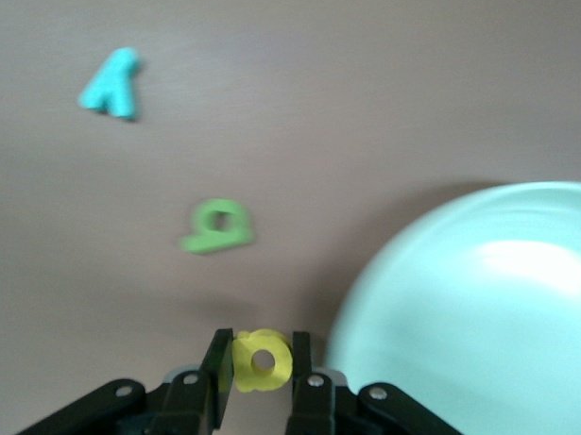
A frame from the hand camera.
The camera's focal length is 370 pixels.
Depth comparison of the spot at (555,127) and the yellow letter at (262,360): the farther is the spot at (555,127).
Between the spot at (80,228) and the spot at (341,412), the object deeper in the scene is the spot at (80,228).
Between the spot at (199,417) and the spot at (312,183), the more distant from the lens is the spot at (312,183).
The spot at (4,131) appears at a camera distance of 7.4 inches.
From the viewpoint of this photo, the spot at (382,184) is 7.6 inches away.
